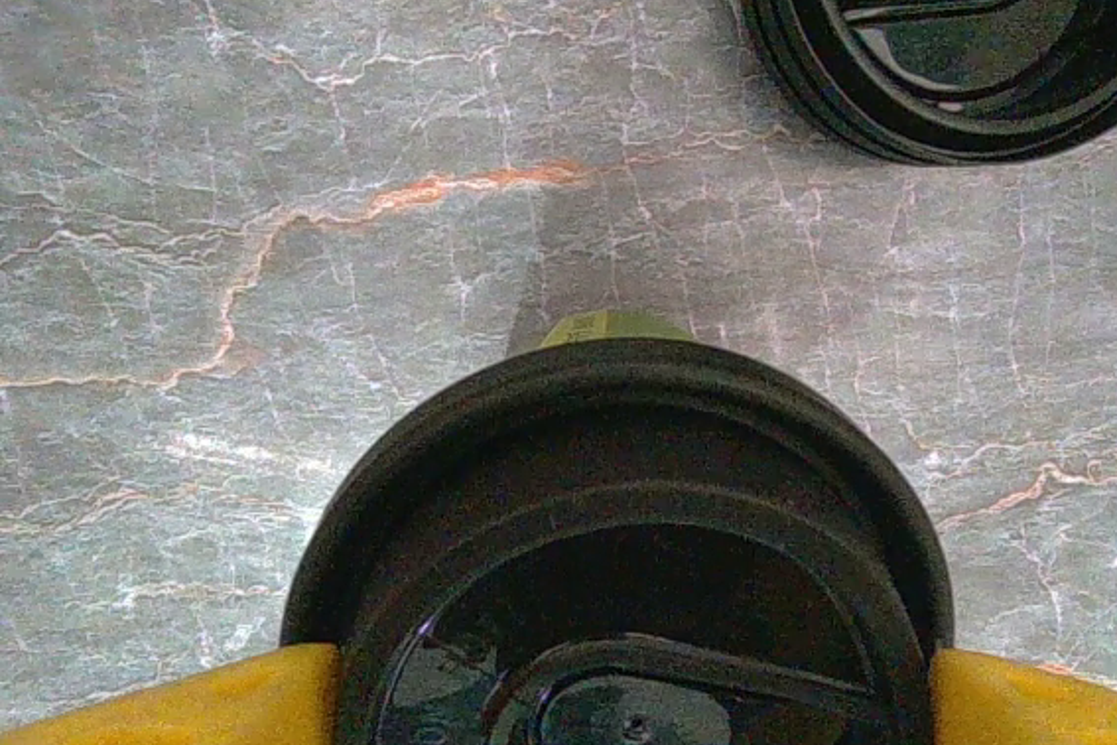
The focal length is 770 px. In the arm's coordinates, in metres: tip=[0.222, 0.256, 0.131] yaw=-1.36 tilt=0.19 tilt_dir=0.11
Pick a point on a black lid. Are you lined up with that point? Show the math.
Black lid: at (934, 48)
Where the gripper would land: (641, 687)
Gap right in the image ~ 0.063 m
Gap up in the image ~ 0.087 m
Image right, in the arm's axes = (cos(yaw), sin(yaw)) = (cos(-1.36), sin(-1.36)) = (0.209, -0.978)
Image up, in the arm's axes = (-sin(yaw), cos(yaw)) = (0.978, 0.209)
Move = gap right * image right + gap up * image up = 0.063 * (0.209, -0.978) + 0.087 * (0.978, 0.209) = (0.098, -0.043) m
New position = tip + move = (0.222, 0.256) + (0.098, -0.043) = (0.320, 0.213) m
Length of the move = sqrt(0.098**2 + (-0.043)**2) = 0.107 m
Lined up (within 0.02 m)? 0.107 >= 0.02, so no
